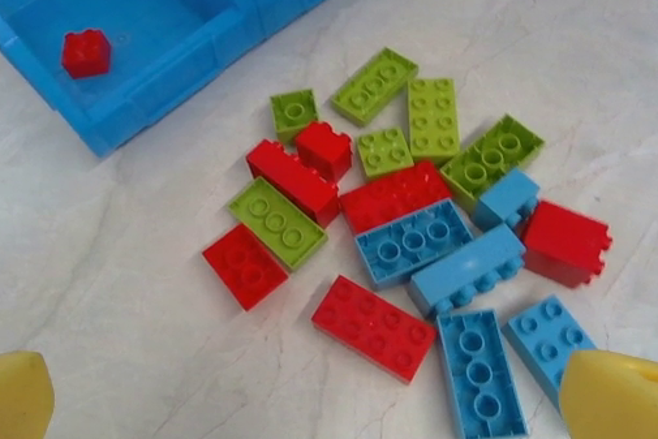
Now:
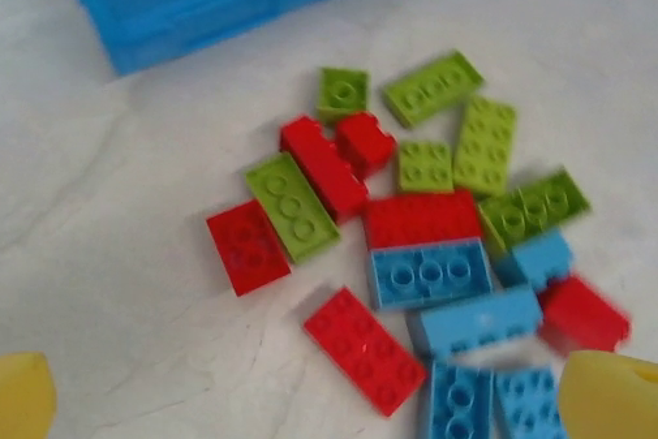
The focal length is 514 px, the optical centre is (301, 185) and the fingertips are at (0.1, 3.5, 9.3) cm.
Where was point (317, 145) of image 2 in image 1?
[282, 161]
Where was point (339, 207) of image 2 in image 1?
[316, 208]
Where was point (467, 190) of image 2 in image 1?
[426, 160]
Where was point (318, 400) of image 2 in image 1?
[346, 387]
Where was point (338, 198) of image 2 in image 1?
[313, 201]
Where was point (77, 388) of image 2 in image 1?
[127, 438]
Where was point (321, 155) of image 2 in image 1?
[288, 169]
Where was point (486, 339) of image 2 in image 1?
[480, 283]
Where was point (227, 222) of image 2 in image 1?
[222, 251]
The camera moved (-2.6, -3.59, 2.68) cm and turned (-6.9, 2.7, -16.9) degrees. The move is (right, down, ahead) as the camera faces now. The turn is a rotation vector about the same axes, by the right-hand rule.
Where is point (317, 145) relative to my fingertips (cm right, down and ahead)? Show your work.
Same point in image 1: (282, 161)
Lens distortion: small
With the camera's turn undone = (282, 161) rotated by (6.9, -2.7, 16.9) degrees = (275, 91)
Parallax in y = 91 - 145 = -54 px
Pixels from centre = 91 - 185 = -94 px
Depth = (focal length · move down - pixels from centre · move ahead) / parallax = (514 · (-3.59) - (-94) · 2.68) / (-54) = (-1845.26 - (-251.92)) / (-54) = -1593.34 / (-54) = 29.5 cm
Right of the camera = (x - centre x) · depth / focal length = (317 - 301) · 29.5 / 514 = 0.9 cm
Down from the camera = (y - centre y) · depth / focal length = (145 - 185) · 29.5 / 514 = -2.3 cm
From the fingertips = (right, down, depth) - fingertips = (0.9, -2.3, 29.5) - (0.1, 3.5, 9.3) = (0.8, -5.8, 20.2) cm
Between the fingers? no
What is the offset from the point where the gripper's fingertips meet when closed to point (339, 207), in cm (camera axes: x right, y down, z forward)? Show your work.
Same point in image 1: (316, 208)
Lens distortion: small
With the camera's turn undone = (316, 208) rotated by (6.9, -2.7, 16.9) degrees = (294, 147)
Parallax in y = 147 - 207 = -60 px
Pixels from centre = 147 - 185 = -38 px
Depth = (focal length · move down - pixels from centre · move ahead) / parallax = (514 · (-3.59) - (-38) · 2.68) / (-60) = (-1845.26 - (-101.84)) / (-60) = -1743.42 / (-60) = 29.1 cm
Right of the camera = (x - centre x) · depth / focal length = (339 - 301) · 29.1 / 514 = 2.2 cm
Down from the camera = (y - centre y) · depth / focal length = (207 - 185) · 29.1 / 514 = 1.2 cm
From the fingertips = (right, down, depth) - fingertips = (2.2, 1.2, 29.1) - (0.1, 3.5, 9.3) = (2.1, -2.3, 19.8) cm
Between the fingers? no
